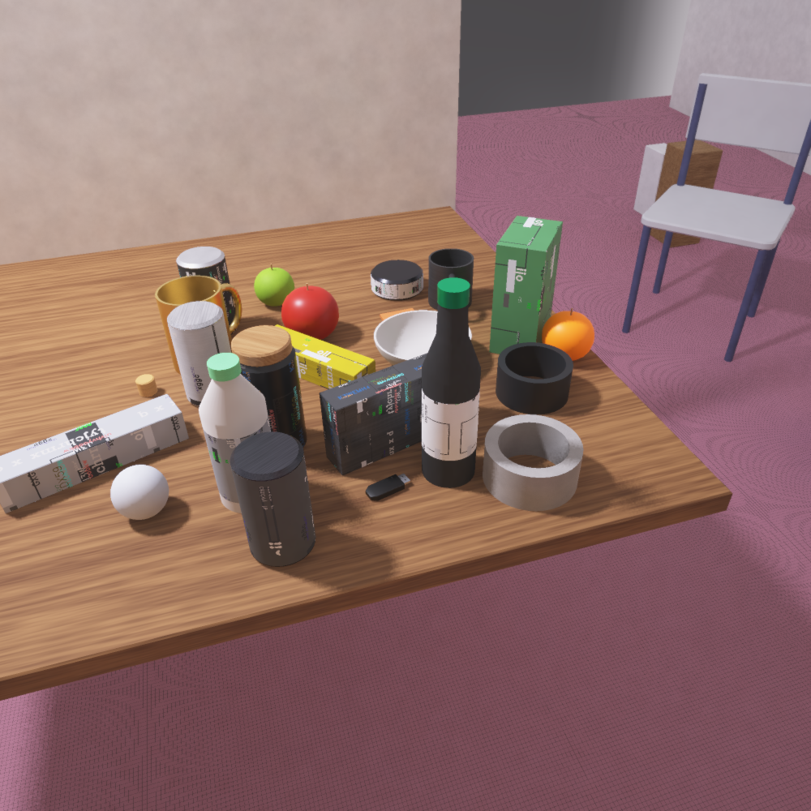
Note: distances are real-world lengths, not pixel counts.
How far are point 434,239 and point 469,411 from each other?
2.198ft

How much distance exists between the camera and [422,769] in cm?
133.9

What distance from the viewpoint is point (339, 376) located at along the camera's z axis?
34.33 inches

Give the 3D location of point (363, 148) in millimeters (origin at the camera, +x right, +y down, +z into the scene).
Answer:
(-79, -489, 1294)

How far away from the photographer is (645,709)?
4.690ft

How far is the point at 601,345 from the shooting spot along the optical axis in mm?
2566

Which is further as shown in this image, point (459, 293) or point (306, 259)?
point (306, 259)

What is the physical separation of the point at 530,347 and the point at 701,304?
221.6 cm

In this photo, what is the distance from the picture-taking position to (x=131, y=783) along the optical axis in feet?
4.352

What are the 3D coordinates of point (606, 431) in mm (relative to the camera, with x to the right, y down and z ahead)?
(242, 31, 821)

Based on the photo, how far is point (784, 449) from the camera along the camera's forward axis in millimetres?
2078

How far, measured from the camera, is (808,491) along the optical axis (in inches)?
76.07

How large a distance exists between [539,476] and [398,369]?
0.198 metres

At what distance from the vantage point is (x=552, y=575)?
1712 millimetres

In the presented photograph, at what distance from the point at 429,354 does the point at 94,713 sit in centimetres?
124.6

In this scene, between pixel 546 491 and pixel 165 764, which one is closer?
pixel 546 491

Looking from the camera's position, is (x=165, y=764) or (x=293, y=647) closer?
(x=165, y=764)

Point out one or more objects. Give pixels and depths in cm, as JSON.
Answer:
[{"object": "bottle", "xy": [450, 392], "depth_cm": 66.9}]
